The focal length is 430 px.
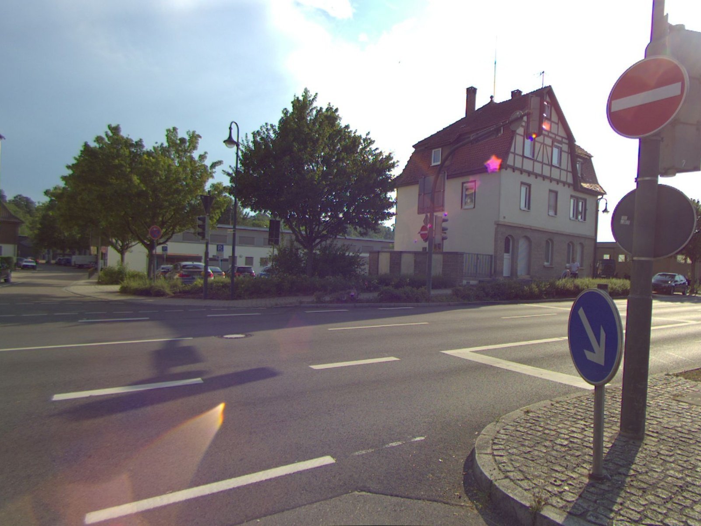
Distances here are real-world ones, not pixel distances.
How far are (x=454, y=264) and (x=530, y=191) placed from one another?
769cm

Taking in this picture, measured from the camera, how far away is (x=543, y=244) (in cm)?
2672

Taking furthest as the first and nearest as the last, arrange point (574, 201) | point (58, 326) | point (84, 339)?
point (574, 201), point (58, 326), point (84, 339)

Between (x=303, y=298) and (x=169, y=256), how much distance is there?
2554 centimetres

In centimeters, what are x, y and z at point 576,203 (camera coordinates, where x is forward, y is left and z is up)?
(2861, -1551, 395)

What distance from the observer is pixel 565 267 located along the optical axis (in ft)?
83.7

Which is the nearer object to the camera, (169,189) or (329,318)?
(329,318)

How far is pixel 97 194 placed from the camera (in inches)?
765

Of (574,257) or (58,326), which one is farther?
(574,257)

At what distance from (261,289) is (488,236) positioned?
12.8 meters

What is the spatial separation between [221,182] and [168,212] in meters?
3.03

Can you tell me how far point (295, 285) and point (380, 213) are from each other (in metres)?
5.57

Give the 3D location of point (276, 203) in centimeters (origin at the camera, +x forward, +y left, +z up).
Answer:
(2006, 336, 262)

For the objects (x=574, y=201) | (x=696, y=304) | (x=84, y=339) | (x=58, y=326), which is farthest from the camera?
(x=574, y=201)

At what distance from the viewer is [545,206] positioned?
26131 mm

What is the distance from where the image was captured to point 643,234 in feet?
10.7

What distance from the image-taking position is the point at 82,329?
917 cm

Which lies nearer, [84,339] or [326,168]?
[84,339]

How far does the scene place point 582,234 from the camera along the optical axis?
94.5ft

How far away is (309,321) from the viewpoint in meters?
10.9

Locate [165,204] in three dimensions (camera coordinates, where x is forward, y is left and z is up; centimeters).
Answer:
(2263, 931, 283)

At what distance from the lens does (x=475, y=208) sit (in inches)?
973

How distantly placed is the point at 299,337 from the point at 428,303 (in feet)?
26.4
